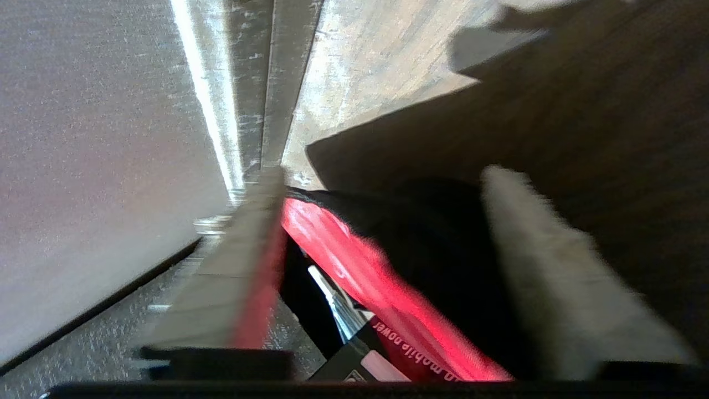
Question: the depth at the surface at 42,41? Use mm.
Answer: 141 mm

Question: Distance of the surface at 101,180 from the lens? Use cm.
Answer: 27.1 cm

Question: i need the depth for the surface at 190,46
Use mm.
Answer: 190 mm

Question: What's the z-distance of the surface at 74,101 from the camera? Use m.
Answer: 0.181 m

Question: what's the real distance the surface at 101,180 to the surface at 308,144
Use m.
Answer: 0.169 m

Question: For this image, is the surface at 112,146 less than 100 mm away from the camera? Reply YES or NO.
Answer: NO

